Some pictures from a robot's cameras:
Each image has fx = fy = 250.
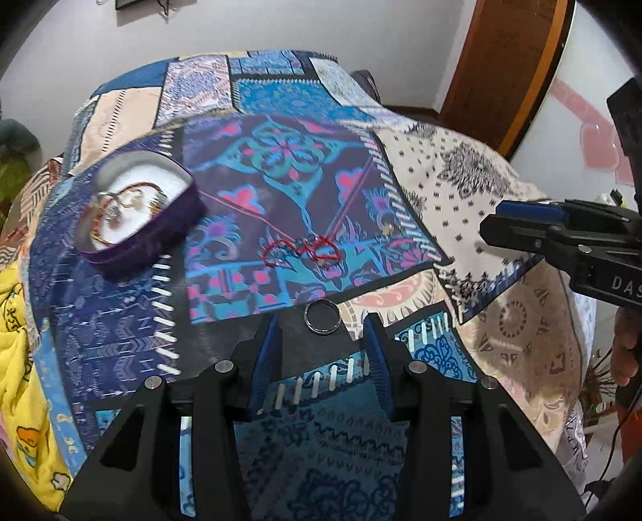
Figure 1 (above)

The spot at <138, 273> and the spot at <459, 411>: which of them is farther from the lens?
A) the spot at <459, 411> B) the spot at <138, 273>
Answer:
B) the spot at <138, 273>
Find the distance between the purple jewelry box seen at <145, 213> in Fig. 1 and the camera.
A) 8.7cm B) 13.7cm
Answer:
B) 13.7cm
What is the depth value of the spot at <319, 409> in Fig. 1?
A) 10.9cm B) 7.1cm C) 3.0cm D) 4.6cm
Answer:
A) 10.9cm
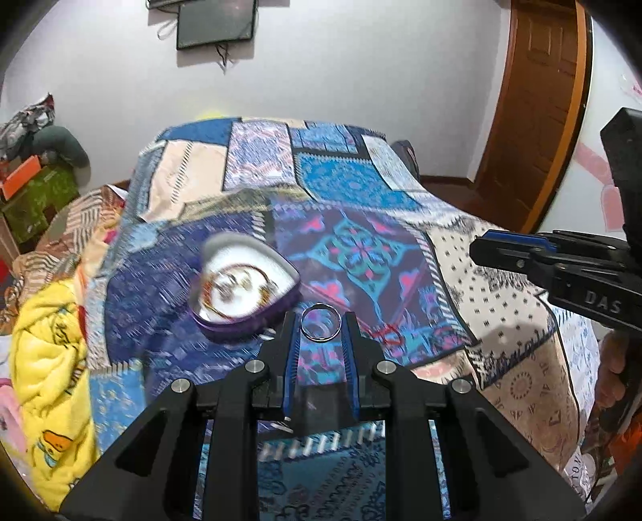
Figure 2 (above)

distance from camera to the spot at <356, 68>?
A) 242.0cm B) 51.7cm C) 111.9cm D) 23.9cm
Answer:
C) 111.9cm
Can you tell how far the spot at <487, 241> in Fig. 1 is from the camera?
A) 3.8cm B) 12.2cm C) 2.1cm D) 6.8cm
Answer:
B) 12.2cm
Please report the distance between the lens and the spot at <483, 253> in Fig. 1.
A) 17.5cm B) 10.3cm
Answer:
A) 17.5cm
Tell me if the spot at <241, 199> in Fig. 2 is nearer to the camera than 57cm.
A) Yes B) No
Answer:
A) Yes
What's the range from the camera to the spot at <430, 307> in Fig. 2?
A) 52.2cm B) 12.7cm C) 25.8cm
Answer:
C) 25.8cm
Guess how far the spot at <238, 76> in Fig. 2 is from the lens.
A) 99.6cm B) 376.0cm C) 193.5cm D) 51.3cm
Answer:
A) 99.6cm
